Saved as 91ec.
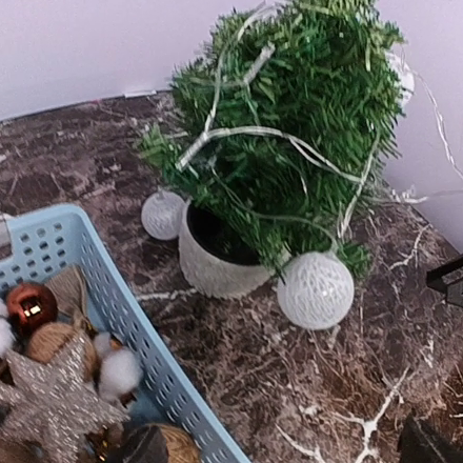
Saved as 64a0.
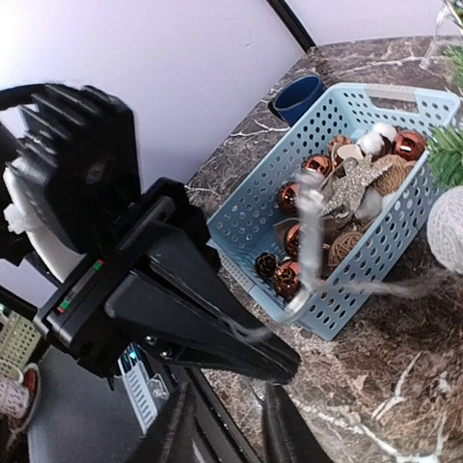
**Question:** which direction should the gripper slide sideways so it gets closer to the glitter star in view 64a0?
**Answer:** Right

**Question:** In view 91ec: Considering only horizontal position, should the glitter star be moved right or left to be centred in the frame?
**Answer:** Right

